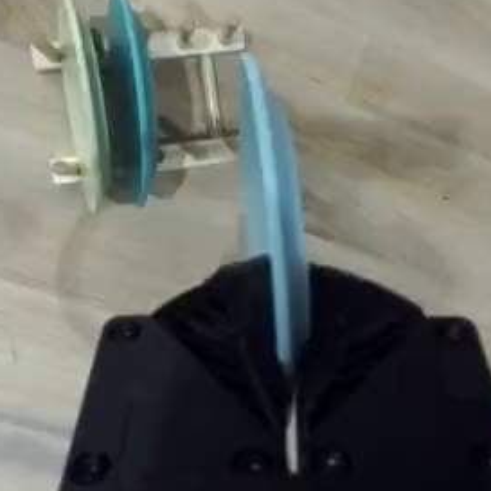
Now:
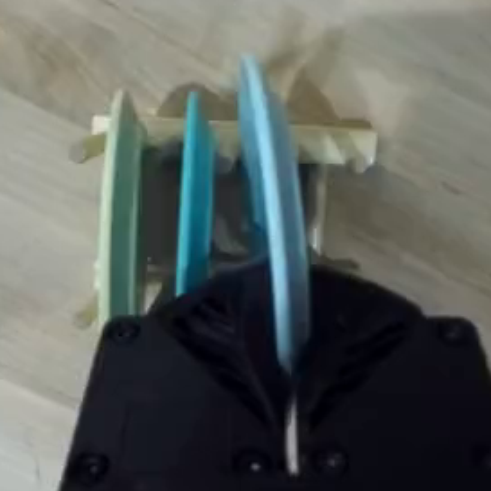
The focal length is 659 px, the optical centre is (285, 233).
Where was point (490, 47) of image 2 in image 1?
out of view
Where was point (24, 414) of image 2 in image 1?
[0, 301]
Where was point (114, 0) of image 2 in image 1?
out of view
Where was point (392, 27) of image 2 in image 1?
out of view
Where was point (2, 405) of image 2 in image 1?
out of view
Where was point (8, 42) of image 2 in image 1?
out of view
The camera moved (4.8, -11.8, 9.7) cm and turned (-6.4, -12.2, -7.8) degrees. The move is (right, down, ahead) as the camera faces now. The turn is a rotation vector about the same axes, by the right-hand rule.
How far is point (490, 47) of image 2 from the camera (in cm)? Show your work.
Match in image 1: out of view, so can't triangulate
Depth by eye: about 29.3 cm
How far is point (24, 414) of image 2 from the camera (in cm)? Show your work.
Match in image 1: (0, 301)
Lens distortion: small
With the camera's turn undone = (0, 301) rotated by (6.4, 12.2, 7.8) degrees = (154, 198)
Shift in y = 198 - 414 = -216 px
Pixels from centre = 198 - 233 = -35 px
Depth = (focal length * move down - pixels from centre * move ahead) / shift = (659 * (-11.8) - (-35) * 9.7) / (-216) = (-7776.2 - (-339.5)) / (-216) = -7436.7 / (-216) = 34.4 cm
